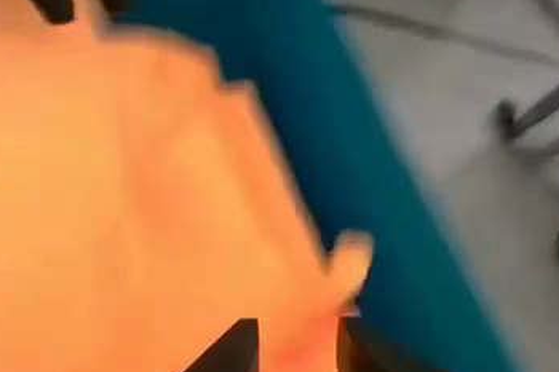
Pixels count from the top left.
1. In the image from the wrist camera, what shift lines the gripper up on the orange towel seen at (107, 230)?
Left by 49 mm, then up by 11 mm.
2. How far forward is the orange towel seen at (107, 230), measured from the fingertips along where the gripper points?
40 mm.
